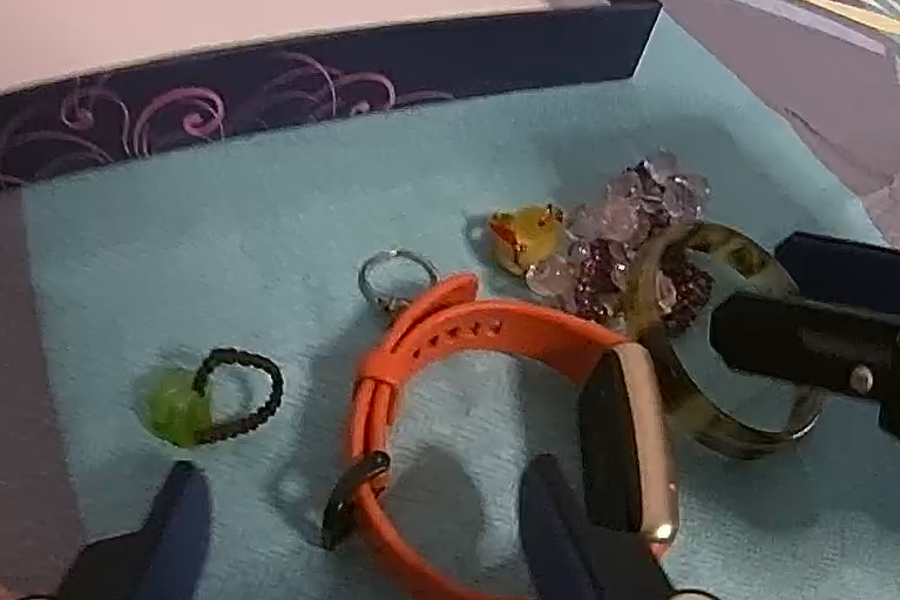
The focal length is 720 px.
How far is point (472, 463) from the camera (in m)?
0.142
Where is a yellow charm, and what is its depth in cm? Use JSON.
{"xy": [532, 235], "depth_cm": 16.9}
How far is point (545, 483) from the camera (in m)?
0.106
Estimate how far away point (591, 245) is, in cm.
16.5
